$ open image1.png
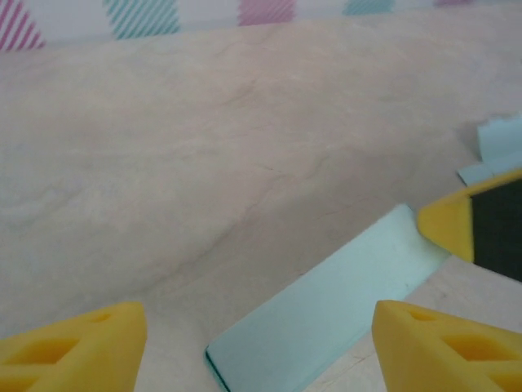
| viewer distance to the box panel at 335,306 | 17.0 cm. |
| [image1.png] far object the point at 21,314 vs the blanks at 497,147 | The blanks at 497,147. |
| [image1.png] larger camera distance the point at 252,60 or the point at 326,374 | The point at 252,60. |
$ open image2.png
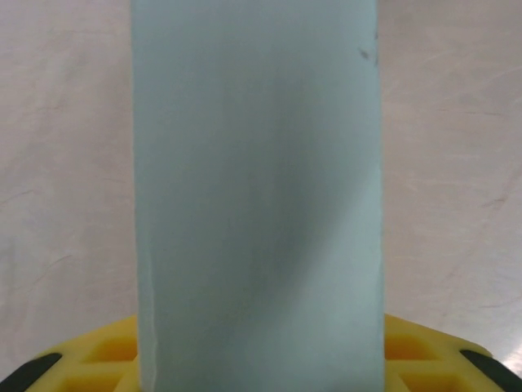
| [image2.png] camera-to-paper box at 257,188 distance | 5.2 cm. |
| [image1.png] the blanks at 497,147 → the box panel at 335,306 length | 33.0 cm. |
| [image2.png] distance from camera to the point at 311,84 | 5.2 cm. |
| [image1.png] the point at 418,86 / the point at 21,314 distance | 49.9 cm. |
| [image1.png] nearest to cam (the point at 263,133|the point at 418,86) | The point at 263,133. |
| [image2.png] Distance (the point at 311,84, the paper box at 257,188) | 1.9 cm. |
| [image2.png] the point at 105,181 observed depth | 19.7 cm. |
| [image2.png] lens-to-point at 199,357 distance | 5.1 cm. |
